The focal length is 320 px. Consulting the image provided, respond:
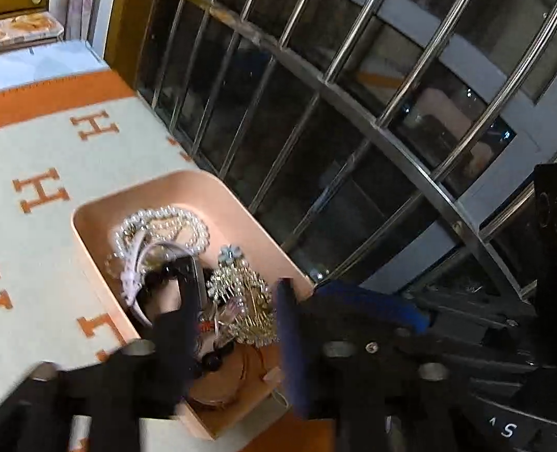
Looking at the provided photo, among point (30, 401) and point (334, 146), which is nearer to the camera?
point (30, 401)

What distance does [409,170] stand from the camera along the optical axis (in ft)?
1.463

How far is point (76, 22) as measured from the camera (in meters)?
0.744

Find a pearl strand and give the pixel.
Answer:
[163, 222]

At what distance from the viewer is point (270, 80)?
0.562 m

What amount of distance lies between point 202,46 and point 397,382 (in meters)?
0.760

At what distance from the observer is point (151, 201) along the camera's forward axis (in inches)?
9.96

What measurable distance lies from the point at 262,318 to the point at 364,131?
0.354 meters

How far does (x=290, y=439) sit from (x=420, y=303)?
0.147 metres

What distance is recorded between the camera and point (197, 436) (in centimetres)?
17.5

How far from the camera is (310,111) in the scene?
52.9 centimetres

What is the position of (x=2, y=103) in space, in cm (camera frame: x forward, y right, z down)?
(25.0, -32.1, -14.4)

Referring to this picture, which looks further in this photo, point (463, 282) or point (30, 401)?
point (463, 282)

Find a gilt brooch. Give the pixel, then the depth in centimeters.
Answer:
(242,297), 22.9 centimeters

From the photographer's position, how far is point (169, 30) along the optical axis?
696 millimetres

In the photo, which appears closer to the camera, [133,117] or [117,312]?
[117,312]

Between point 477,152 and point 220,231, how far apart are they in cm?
36.9

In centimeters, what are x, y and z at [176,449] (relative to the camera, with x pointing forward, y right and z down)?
(16.8, -6.2, 15.2)

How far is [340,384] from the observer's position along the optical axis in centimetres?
6.7
